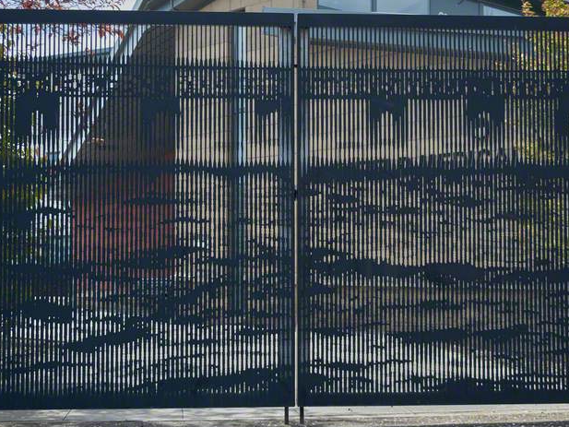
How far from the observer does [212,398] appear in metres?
7.80

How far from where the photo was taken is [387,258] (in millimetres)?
7869

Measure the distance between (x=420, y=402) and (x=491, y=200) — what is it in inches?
73.0

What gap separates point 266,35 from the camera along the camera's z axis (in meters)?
7.94

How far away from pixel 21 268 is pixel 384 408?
12.0 feet

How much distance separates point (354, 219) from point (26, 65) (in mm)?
3095

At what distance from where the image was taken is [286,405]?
7814 mm

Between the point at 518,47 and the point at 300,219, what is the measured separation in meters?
2.50

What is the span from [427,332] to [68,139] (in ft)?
11.4

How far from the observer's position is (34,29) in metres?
7.84

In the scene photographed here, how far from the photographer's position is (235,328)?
7.81 meters

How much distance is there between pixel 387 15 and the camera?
801cm

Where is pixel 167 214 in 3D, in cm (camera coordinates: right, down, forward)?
(-100, 1, 782)

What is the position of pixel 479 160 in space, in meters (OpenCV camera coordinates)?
(1.70, -0.47, 7.98)

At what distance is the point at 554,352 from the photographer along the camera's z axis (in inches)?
315

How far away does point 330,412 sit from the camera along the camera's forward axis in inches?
337

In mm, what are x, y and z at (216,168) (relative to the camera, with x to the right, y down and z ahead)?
(-581, -385, 7820)

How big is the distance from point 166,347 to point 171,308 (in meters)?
0.33
